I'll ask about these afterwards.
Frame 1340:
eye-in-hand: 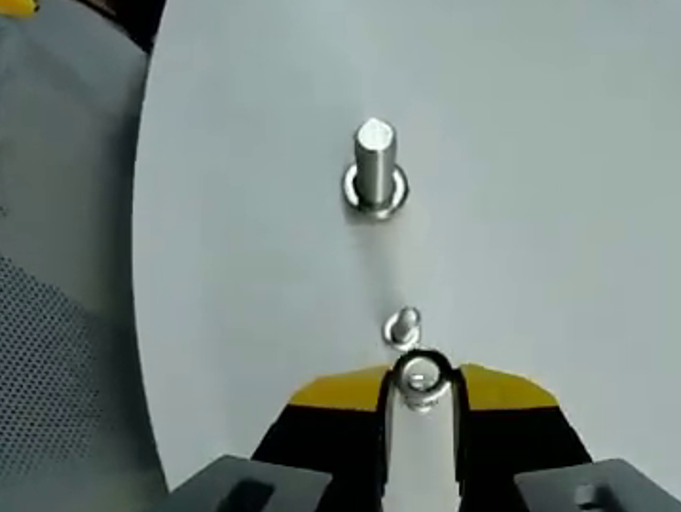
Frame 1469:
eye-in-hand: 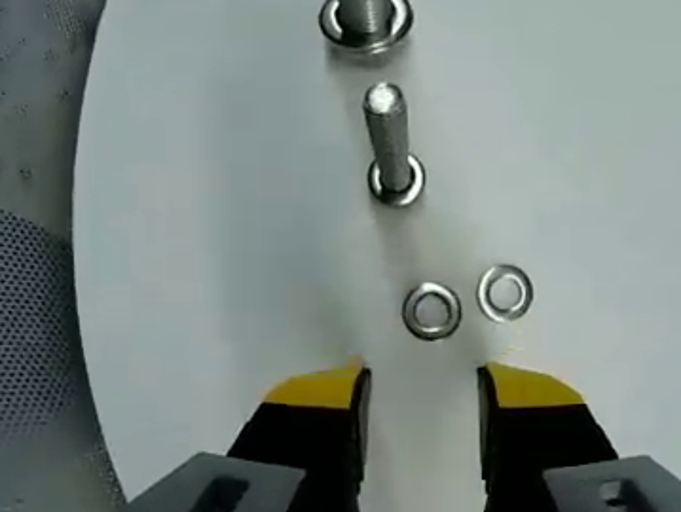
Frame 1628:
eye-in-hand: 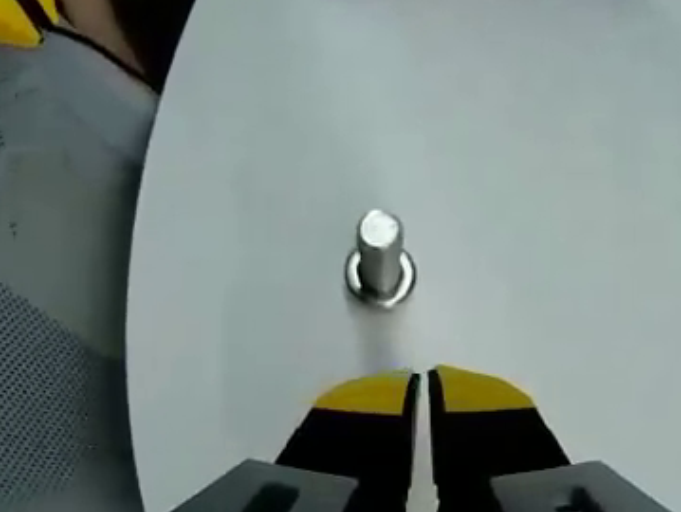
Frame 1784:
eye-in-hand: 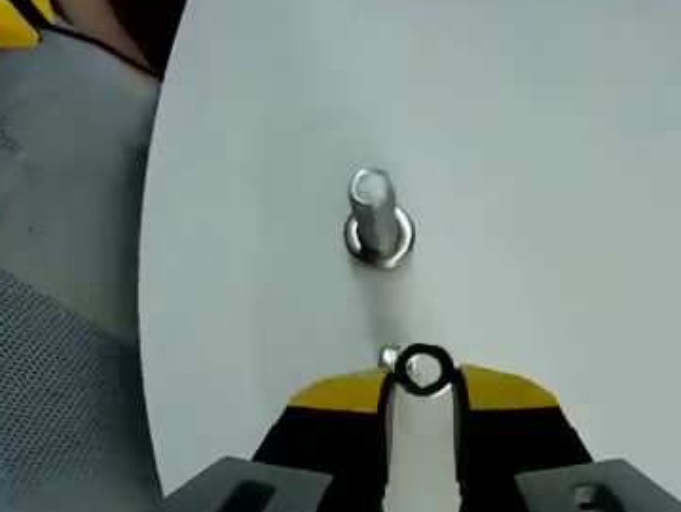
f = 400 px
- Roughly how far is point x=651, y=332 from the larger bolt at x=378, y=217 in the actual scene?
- 0.176 m.
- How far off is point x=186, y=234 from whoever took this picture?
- 0.251 m.
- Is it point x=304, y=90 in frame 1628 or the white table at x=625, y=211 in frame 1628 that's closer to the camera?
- The white table at x=625, y=211 in frame 1628.
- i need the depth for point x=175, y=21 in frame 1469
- 0.177 m.
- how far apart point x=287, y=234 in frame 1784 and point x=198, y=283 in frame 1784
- 0.065 m.
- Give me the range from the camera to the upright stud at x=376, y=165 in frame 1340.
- 0.180 m.
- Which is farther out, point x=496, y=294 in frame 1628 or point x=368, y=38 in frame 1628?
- Point x=368, y=38 in frame 1628.
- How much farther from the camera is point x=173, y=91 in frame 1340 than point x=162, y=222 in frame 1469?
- 0.119 m.
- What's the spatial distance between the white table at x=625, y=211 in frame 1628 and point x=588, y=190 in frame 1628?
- 0.031 m.
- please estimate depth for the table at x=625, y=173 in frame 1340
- 0.228 m.
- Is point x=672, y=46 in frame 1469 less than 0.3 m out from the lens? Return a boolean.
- True
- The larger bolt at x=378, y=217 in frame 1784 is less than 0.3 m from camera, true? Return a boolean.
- True
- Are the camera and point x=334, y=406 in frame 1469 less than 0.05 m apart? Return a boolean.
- False
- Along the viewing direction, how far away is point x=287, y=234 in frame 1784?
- 0.239 m.
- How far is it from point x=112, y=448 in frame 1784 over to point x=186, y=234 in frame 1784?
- 0.157 m.
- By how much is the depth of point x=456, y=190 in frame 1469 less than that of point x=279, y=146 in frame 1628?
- 0.133 m.
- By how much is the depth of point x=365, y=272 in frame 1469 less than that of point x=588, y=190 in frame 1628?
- 0.095 m.
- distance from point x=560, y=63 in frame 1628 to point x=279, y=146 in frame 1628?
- 0.255 m.
